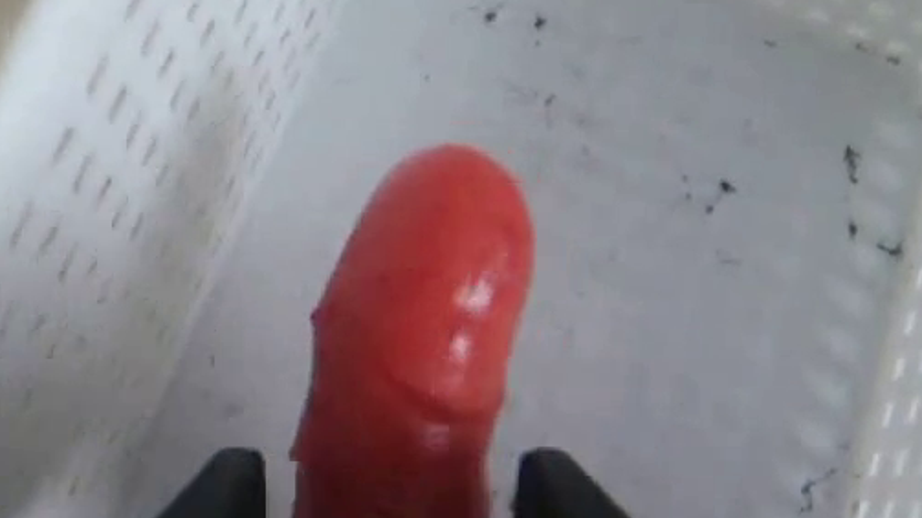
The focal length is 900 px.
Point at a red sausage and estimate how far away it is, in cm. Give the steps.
Position in the image: (418, 337)
Edge pixels: (297, 432), (489, 453)
Size in the image = sqrt((489 - 297)^2 + (453 - 432)^2) = 193 px
True size: about 2.3 cm
Depth = focal length * true size / size in the image = 900 * 2.3 / 193 = 10.7 cm
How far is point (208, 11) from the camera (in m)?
0.13
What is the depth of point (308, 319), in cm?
17.6
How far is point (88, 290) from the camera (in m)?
0.13
